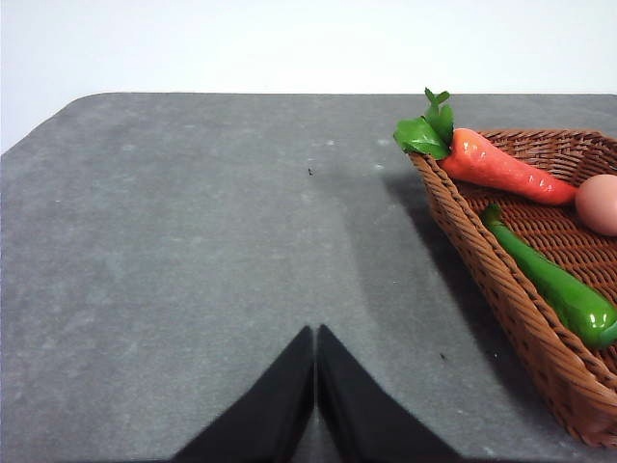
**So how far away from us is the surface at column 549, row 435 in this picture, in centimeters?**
Approximately 22.9 cm

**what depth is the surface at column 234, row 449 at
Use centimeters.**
Approximately 6.9 cm

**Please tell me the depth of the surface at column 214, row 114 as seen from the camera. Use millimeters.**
Approximately 638 mm

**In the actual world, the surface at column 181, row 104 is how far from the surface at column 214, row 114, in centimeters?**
Approximately 7.3 cm

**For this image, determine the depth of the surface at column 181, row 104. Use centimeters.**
Approximately 67.4 cm

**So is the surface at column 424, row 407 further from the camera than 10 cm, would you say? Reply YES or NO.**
YES

